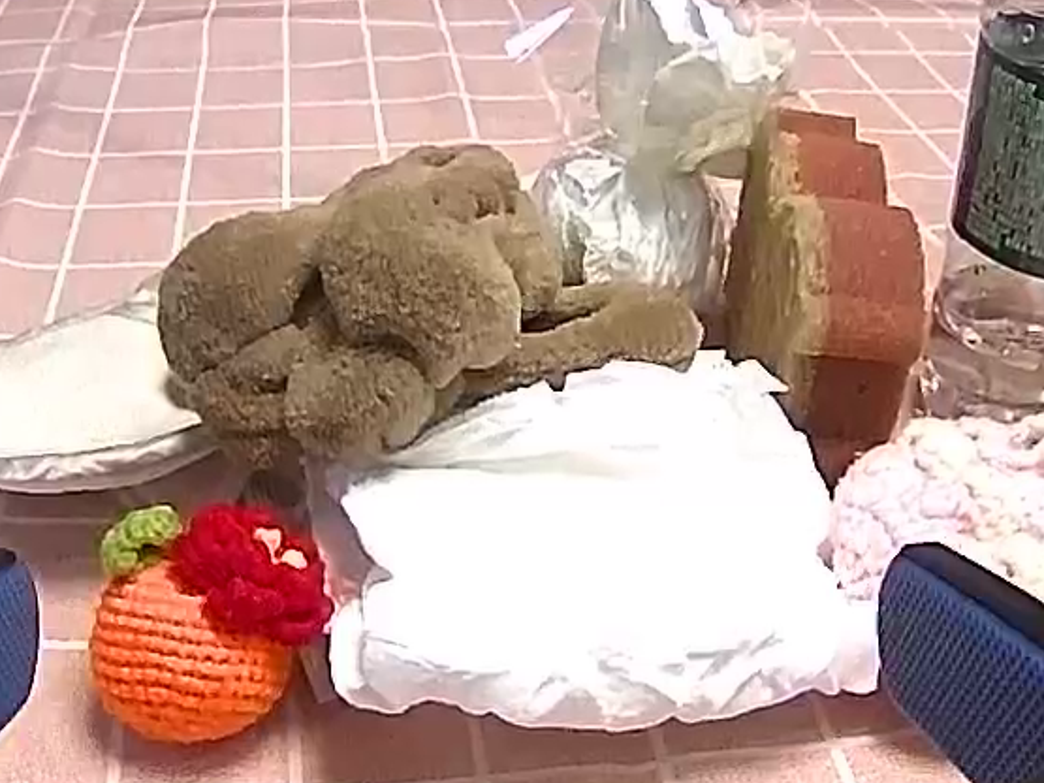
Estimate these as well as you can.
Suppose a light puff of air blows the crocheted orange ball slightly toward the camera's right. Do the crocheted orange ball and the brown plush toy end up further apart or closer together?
Closer together
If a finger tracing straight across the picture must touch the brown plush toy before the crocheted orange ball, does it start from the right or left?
Right
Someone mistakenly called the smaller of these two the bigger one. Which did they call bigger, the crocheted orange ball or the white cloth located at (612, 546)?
The crocheted orange ball
